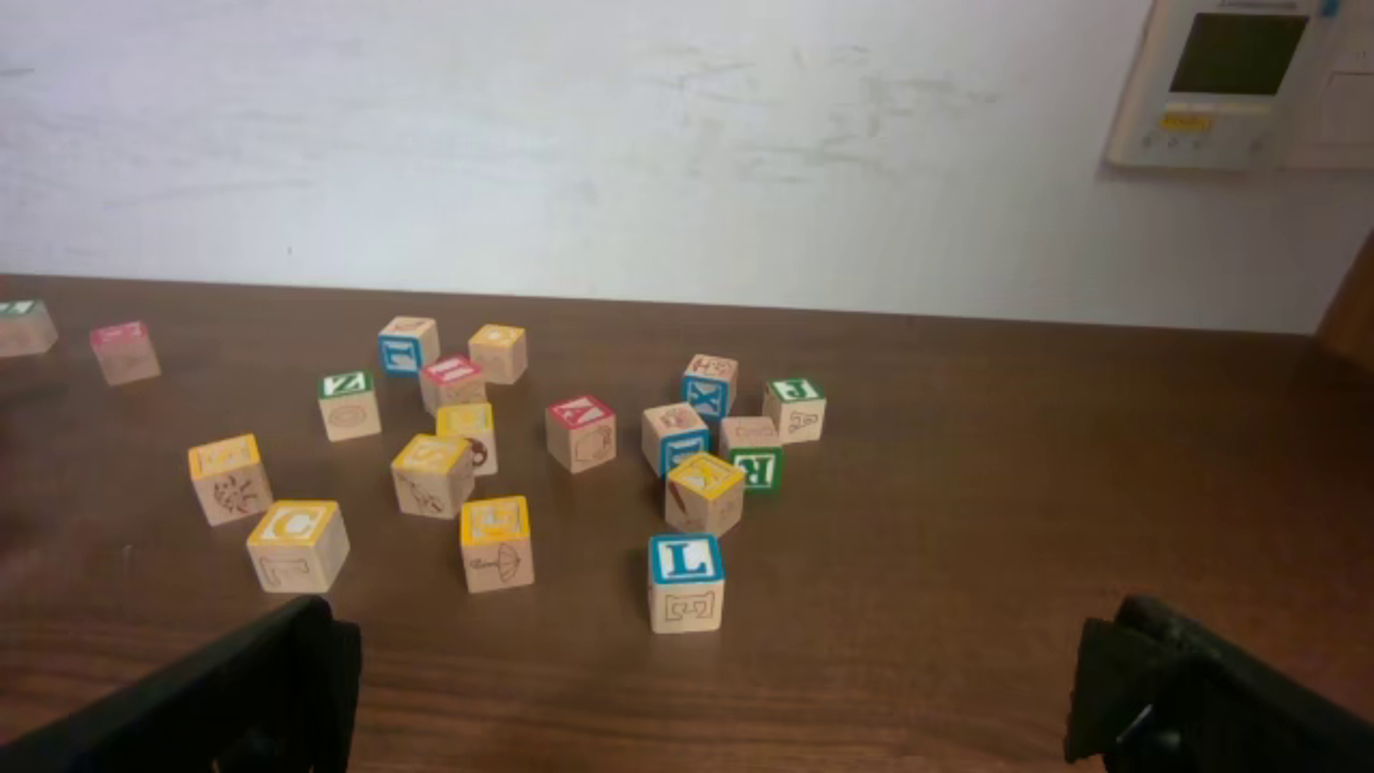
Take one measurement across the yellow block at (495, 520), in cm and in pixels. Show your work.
True span ≈ 3.0 cm
Edge pixels: (461, 525), (527, 517)
Span in the image = √((527 − 461)² + (525 − 517)²) = 66 px
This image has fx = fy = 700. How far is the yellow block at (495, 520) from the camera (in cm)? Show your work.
Distance from the camera = focal length × true span ÷ span in the image = 700 × 3.0 ÷ 66 = 31.8 cm
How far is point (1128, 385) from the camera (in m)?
0.54
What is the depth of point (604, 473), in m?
0.41
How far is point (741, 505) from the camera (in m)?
0.37
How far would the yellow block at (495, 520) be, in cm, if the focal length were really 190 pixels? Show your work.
Distance from the camera = focal length × true span ÷ span in the image = 190 × 3.0 ÷ 66 = 8.6 cm
